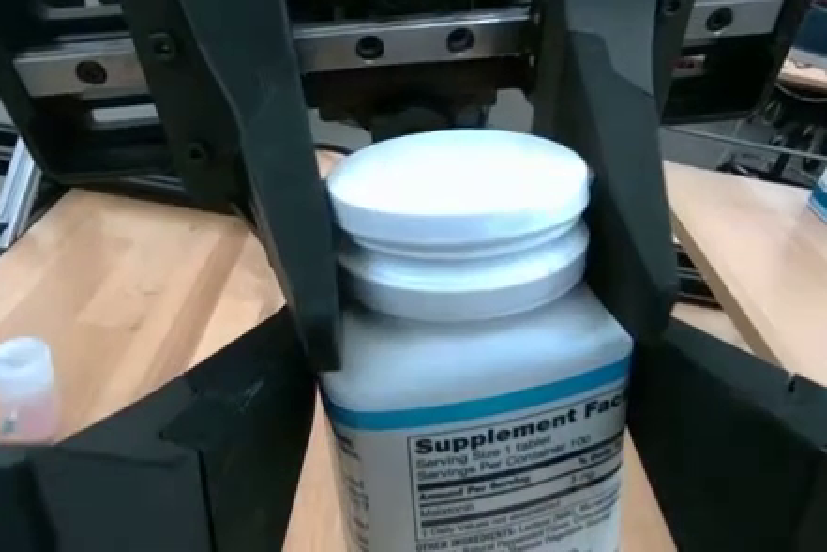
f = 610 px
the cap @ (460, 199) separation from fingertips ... 3.7cm
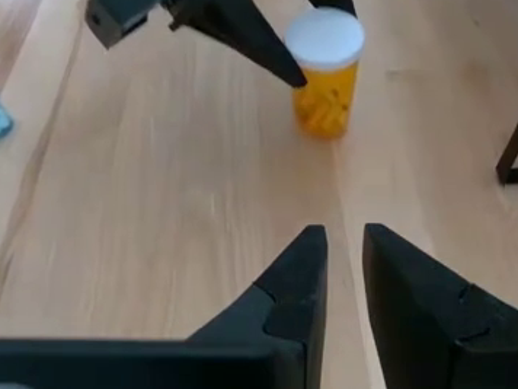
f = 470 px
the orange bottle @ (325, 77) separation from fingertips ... 16.9cm
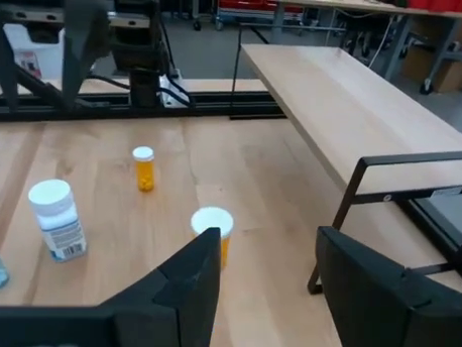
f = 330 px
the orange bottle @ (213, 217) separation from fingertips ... 24.1cm
